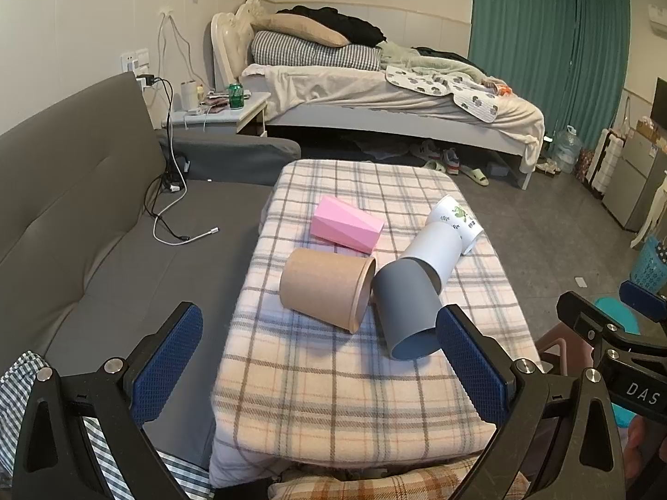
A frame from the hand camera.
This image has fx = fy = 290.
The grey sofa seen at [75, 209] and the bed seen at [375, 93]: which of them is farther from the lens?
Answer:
The bed
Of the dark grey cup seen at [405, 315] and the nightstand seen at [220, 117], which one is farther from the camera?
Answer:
The nightstand
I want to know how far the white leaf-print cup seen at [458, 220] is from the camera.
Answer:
Roughly 40.0cm
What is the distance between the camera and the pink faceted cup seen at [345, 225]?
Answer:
Roughly 39.8cm
